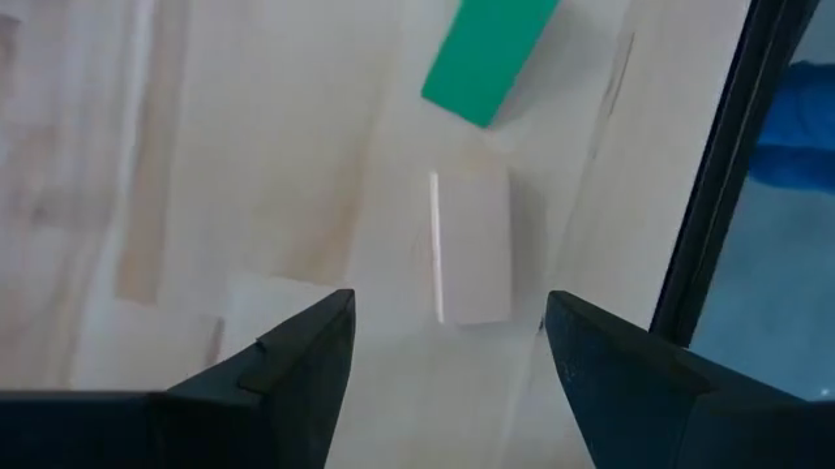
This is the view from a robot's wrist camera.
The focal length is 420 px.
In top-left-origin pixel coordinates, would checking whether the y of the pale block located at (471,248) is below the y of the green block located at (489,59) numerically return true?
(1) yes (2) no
(2)
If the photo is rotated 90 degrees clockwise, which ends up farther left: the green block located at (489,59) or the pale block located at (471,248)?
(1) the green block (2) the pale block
(2)
